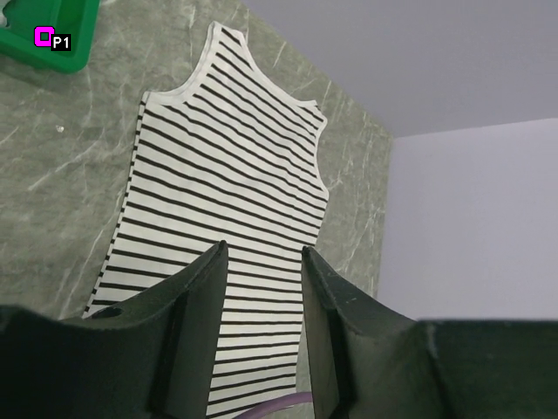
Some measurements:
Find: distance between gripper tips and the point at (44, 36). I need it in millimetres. 330 mm.
